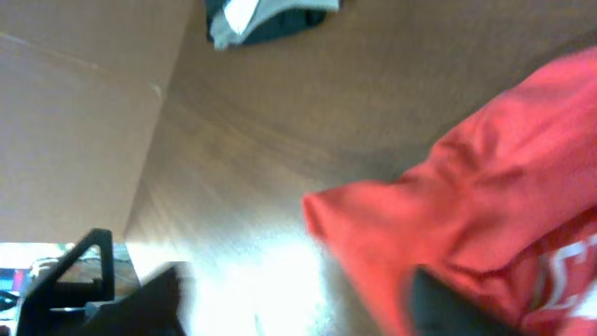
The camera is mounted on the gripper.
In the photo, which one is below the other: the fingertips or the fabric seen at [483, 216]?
the fingertips
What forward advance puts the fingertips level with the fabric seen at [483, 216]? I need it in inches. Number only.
3.7
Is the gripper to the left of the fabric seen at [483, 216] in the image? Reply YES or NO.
YES
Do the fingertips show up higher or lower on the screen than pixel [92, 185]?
lower
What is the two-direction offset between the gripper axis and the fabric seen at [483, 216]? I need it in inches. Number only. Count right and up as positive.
4.8, -1.5
